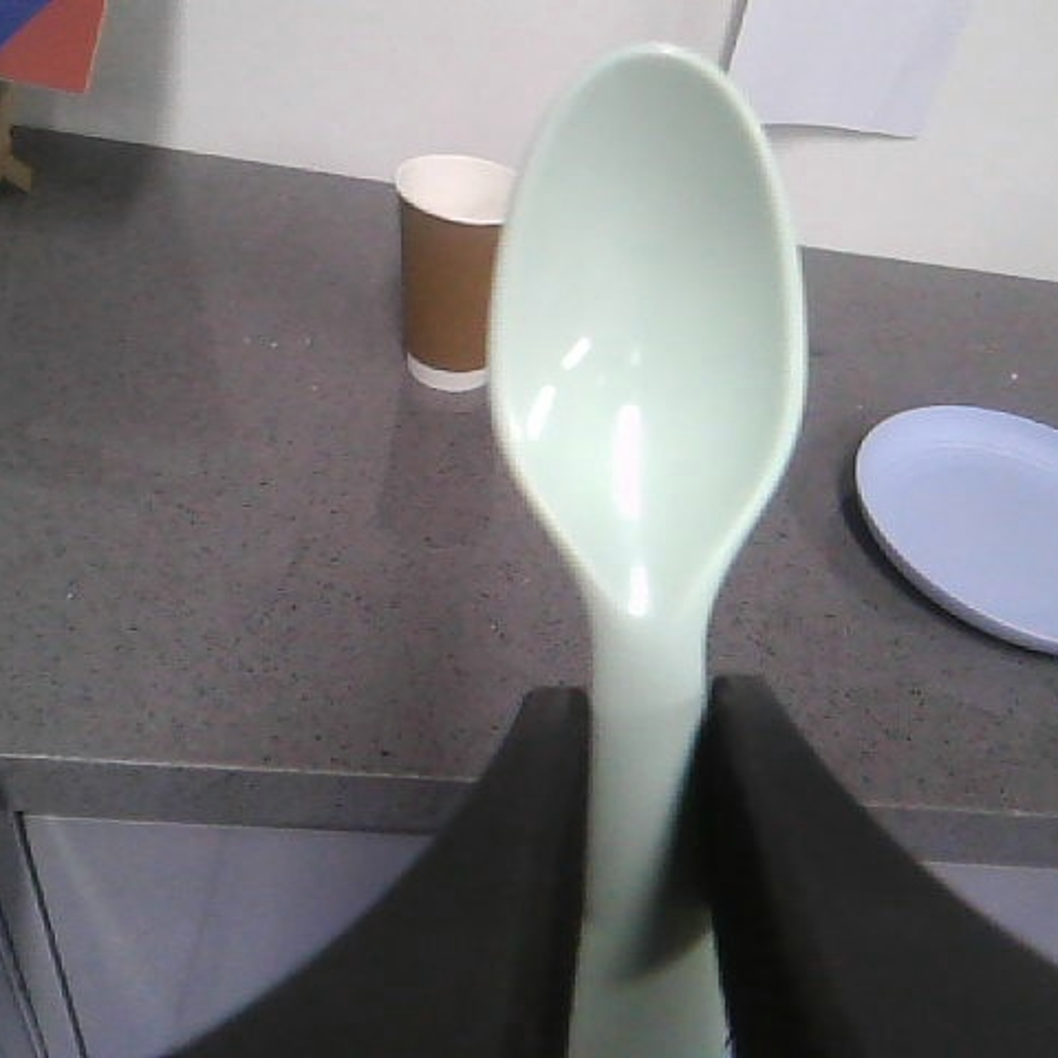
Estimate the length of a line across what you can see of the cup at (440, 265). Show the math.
True size: about 14.5 cm
Endpoints: (424, 382), (456, 158)
Size in pixels = sqrt((456 - 424)^2 + (382 - 158)^2) = 226 px
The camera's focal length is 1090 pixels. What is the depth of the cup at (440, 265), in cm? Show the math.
Depth = focal length * true size / size in pixels = 1090 * 14.5 / 226 = 69.9 cm
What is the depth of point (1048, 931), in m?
0.634
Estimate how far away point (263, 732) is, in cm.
49.8
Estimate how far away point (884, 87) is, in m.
0.906
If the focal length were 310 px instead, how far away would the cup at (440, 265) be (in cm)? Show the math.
Depth = focal length * true size / size in pixels = 310 * 14.5 / 226 = 19.9 cm
